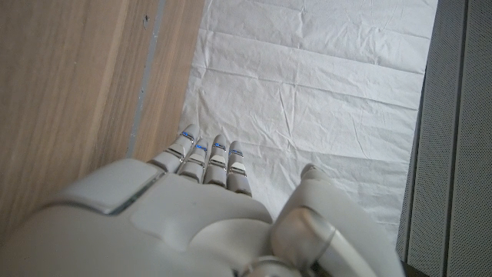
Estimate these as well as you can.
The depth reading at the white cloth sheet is 58.9 centimeters.
